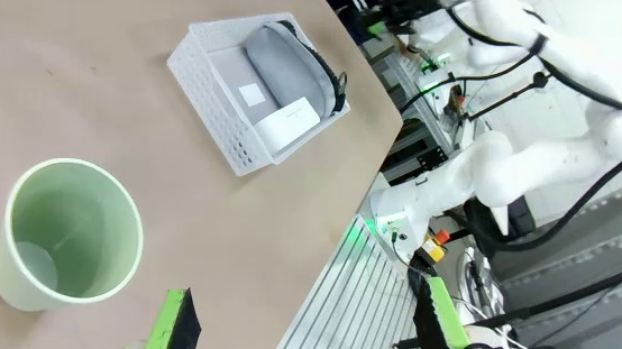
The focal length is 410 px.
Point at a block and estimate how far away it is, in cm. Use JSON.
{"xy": [286, 122], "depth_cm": 56.6}
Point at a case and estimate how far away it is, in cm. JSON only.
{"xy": [286, 63], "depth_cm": 66.0}
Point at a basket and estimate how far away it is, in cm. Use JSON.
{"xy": [210, 88], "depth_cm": 51.5}
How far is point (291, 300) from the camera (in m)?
0.540
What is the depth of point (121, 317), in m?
0.365
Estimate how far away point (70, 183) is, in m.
0.248
